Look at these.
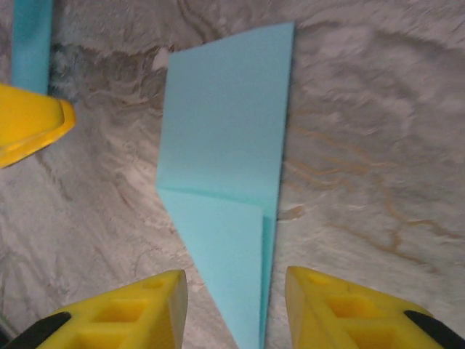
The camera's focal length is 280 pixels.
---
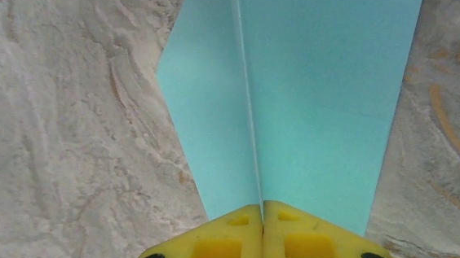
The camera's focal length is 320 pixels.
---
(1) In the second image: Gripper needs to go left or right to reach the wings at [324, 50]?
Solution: Right.
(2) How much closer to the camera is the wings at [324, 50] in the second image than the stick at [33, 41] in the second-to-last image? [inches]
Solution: 7.0 inches.
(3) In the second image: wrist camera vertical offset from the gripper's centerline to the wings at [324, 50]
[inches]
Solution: Up 1.5 inches.
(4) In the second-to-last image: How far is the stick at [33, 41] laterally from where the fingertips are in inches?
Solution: Left 8.2 inches.
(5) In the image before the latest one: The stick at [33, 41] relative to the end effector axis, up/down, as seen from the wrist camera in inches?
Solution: Up 2.9 inches.
